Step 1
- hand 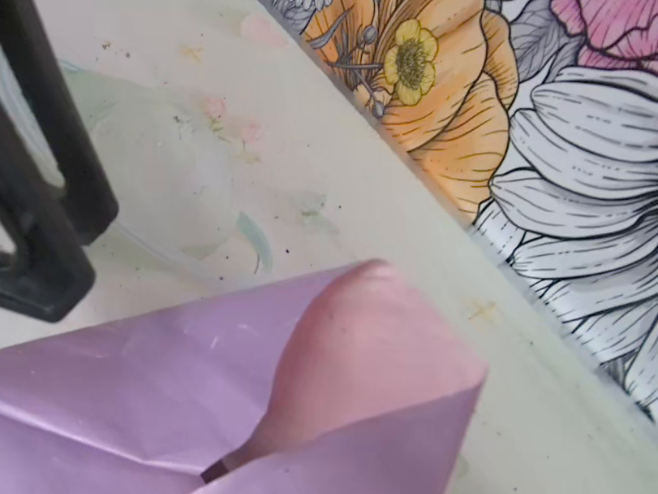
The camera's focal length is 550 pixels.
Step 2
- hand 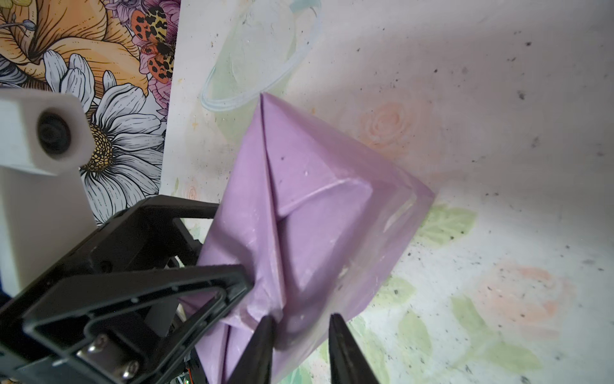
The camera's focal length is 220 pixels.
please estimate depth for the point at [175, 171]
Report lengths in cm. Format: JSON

{"answer_cm": 49.0}

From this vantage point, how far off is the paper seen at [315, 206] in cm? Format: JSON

{"answer_cm": 7.8}

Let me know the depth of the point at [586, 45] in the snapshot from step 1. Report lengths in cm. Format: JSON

{"answer_cm": 49.0}

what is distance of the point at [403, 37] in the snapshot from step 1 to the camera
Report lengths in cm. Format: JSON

{"answer_cm": 58.6}

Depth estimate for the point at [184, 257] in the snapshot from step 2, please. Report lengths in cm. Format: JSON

{"answer_cm": 17.3}

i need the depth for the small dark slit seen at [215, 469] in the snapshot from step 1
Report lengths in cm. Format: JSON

{"answer_cm": 12.1}

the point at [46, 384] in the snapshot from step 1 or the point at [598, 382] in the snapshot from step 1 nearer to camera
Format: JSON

{"answer": "point at [46, 384] in the snapshot from step 1"}

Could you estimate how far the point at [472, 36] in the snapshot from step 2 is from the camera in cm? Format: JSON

{"answer_cm": 15.9}

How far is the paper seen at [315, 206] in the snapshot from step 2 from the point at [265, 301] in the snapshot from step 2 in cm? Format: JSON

{"answer_cm": 5.0}

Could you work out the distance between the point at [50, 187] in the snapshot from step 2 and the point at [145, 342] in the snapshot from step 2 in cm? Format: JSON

{"answer_cm": 8.8}

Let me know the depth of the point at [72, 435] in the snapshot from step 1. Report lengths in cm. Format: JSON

{"answer_cm": 11.7}

